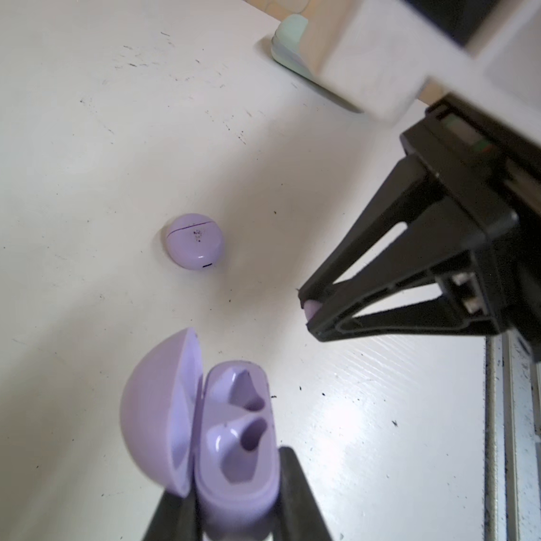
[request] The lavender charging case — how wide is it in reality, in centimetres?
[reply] 4.6 centimetres
